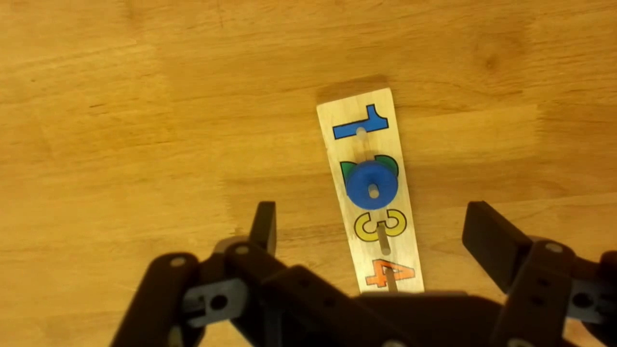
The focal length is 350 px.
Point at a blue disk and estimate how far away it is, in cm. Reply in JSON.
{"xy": [371, 172], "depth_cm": 25.4}
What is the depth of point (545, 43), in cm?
23.7
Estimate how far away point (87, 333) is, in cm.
35.5
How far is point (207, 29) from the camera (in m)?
0.247
